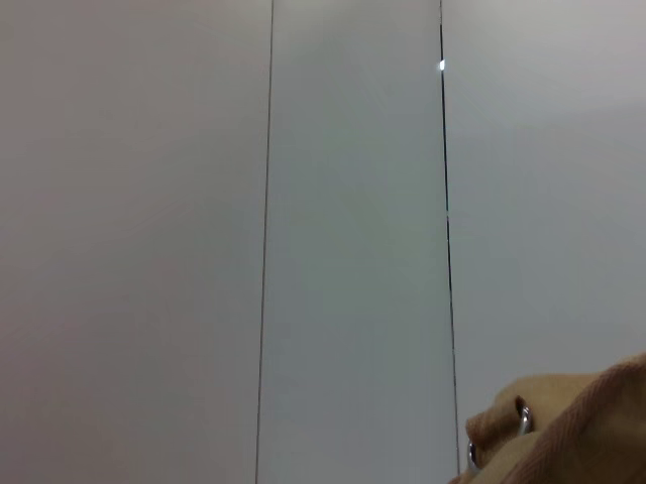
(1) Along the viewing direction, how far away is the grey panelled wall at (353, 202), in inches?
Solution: 28.6 inches
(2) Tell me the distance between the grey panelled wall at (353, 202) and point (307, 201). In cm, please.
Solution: 9.4 centimetres
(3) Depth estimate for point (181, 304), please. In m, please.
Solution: 0.488 metres
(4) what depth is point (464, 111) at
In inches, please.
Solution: 37.9 inches
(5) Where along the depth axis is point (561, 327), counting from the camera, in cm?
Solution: 82.5 centimetres
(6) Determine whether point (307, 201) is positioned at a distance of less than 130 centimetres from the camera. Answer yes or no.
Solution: yes
